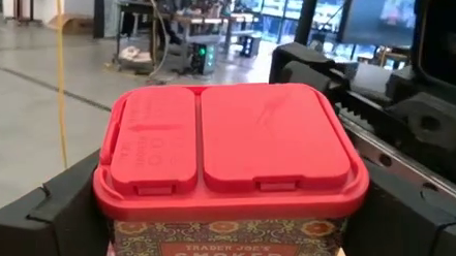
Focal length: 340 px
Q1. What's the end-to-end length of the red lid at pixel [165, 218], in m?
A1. 0.063 m

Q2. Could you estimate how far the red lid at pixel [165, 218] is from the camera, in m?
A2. 0.076 m

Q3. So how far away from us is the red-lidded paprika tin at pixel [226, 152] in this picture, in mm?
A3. 82 mm

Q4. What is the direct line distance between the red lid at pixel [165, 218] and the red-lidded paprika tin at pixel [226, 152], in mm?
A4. 21 mm

